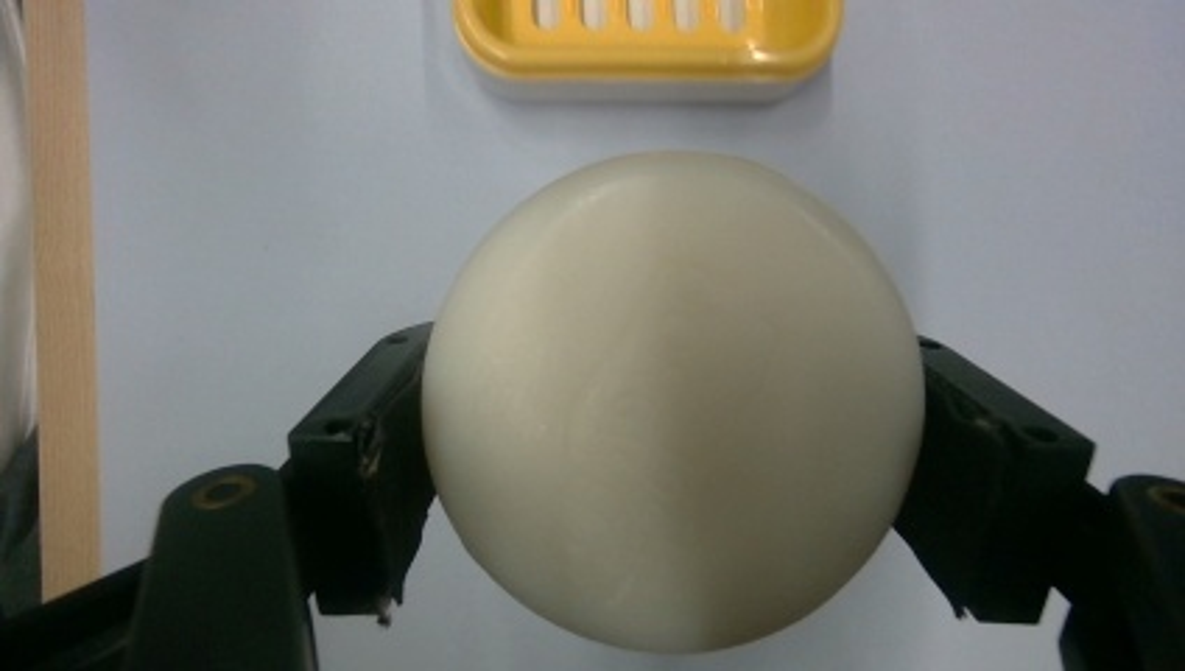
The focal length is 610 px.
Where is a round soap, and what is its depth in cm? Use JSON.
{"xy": [672, 370], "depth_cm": 5.9}
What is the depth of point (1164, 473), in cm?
25.5
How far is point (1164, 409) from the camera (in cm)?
25.5
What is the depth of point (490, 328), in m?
0.063
